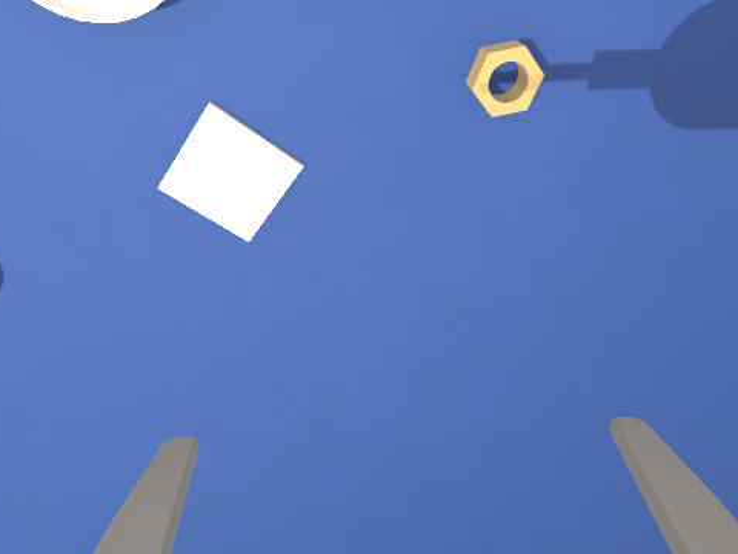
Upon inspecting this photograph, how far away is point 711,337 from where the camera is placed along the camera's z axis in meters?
0.481

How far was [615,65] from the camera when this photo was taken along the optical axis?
0.350m

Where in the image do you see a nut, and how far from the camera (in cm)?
(520,86), 34.3 cm

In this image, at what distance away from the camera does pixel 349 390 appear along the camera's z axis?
48.7cm

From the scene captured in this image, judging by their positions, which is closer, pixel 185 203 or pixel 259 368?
pixel 185 203

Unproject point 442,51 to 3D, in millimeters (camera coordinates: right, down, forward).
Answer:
(46, -141, 339)

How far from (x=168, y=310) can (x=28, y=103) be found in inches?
6.71

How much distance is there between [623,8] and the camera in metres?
0.332

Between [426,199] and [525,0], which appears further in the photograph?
[426,199]

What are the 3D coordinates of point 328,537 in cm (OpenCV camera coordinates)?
(-4.6, 29.1, 60.4)

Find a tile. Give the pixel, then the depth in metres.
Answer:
(229, 173), 0.368 metres

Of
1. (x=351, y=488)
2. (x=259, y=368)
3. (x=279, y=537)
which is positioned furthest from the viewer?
(x=279, y=537)

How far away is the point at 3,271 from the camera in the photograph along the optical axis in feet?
1.319

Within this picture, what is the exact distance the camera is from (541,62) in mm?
346

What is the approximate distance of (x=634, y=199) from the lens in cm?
40.2

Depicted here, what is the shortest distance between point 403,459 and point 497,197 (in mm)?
287

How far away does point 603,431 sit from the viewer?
53.8 centimetres

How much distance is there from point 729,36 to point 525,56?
0.140 m

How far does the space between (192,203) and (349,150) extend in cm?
11.6
